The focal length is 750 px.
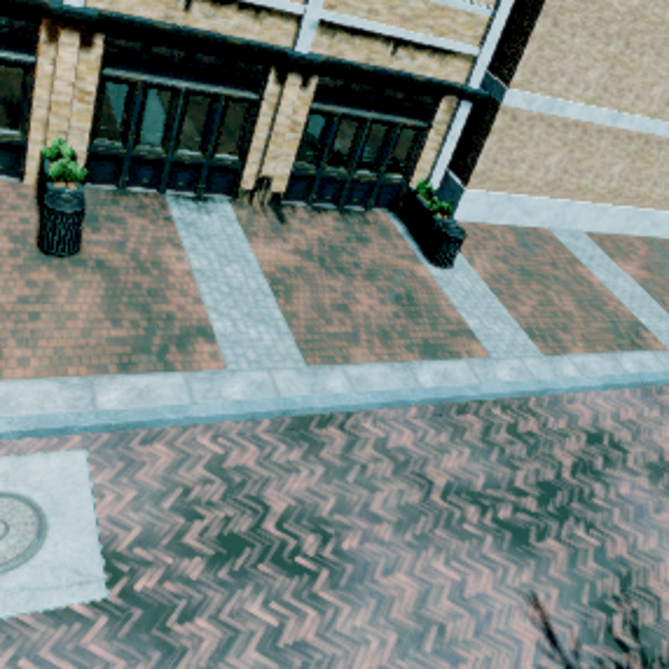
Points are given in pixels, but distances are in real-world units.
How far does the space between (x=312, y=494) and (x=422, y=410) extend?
2.74 m

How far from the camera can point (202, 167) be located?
15.1 m

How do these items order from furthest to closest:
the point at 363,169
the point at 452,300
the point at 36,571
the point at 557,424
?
the point at 363,169
the point at 452,300
the point at 557,424
the point at 36,571

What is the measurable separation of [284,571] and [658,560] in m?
5.71

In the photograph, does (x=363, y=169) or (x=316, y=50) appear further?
(x=363, y=169)

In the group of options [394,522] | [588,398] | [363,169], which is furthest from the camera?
[363,169]

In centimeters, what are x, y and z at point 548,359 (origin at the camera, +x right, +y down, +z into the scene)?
(421, 45, 1430)

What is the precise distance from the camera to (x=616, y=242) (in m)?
20.1

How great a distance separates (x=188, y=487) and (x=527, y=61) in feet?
38.0

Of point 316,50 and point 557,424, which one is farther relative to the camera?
point 316,50

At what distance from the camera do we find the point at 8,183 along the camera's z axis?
1388cm

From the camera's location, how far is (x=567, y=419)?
43.2 feet

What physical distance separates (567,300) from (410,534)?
27.1 ft

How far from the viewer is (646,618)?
10.2 m

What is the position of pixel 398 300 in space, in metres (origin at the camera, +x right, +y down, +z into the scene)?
(1.30, -0.70, 14.48)

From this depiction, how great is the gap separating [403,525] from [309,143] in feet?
28.1

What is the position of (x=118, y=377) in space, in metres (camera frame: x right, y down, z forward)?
(-2.88, 0.53, 10.89)

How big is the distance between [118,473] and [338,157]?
346 inches

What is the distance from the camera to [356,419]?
38.5ft

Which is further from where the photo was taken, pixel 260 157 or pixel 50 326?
pixel 260 157

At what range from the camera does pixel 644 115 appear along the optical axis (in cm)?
1805

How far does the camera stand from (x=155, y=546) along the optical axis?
920cm

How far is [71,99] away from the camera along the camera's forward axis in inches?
521
